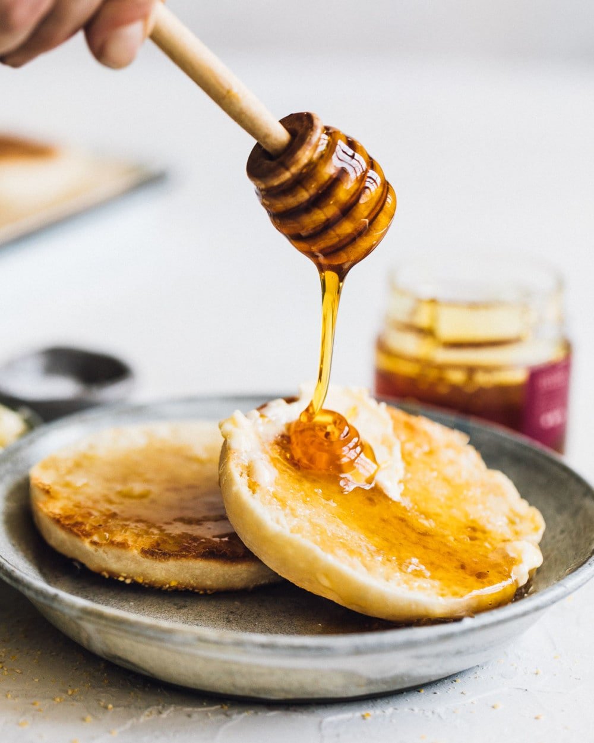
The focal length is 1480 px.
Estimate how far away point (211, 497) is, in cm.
42.1
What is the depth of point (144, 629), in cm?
34.3
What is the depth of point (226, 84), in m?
0.370
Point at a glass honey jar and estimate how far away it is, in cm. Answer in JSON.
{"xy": [479, 342], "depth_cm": 51.7}
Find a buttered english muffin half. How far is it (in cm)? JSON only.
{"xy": [382, 522], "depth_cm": 38.5}
